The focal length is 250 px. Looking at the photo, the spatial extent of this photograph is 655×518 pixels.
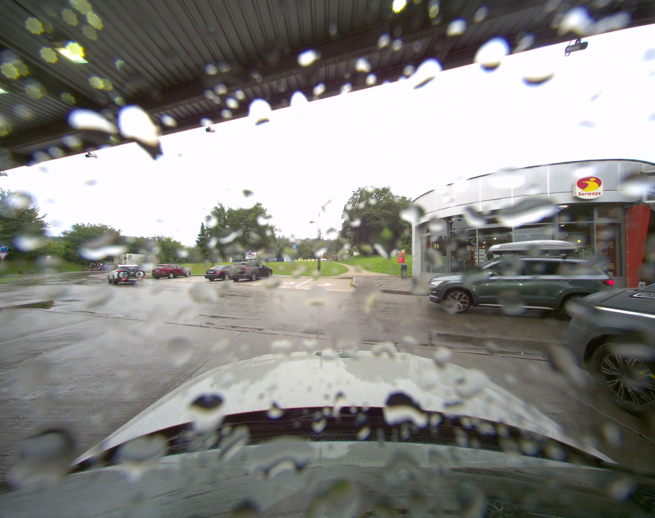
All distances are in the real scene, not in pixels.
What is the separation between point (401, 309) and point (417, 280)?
28.6 ft

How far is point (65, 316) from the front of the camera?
6960mm

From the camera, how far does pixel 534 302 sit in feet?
20.6

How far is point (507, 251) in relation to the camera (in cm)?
701

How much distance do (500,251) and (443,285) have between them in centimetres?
191

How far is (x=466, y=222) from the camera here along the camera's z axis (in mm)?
15304

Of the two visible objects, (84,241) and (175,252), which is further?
(175,252)

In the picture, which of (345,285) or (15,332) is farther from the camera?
(345,285)

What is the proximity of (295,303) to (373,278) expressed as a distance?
948cm

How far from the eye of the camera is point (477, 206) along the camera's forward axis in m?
12.3

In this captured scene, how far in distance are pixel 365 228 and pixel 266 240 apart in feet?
71.3

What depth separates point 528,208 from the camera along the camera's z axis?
11405 millimetres

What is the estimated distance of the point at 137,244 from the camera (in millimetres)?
79532

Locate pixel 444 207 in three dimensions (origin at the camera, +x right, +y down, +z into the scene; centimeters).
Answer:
(630, -280, 1376)

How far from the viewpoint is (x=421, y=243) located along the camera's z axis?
55.1 feet

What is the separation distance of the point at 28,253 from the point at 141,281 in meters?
43.2

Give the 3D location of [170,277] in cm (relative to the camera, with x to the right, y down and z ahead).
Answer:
(-1810, 220, 2742)

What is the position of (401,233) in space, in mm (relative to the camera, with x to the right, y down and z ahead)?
(11426, -3833, 40203)

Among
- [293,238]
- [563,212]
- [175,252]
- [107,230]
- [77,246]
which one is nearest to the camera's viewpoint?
[563,212]

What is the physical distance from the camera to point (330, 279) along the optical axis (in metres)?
19.1

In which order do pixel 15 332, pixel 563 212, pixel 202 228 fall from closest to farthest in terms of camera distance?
pixel 15 332, pixel 563 212, pixel 202 228

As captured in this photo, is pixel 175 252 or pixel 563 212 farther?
pixel 175 252

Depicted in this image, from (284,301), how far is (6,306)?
8.97m
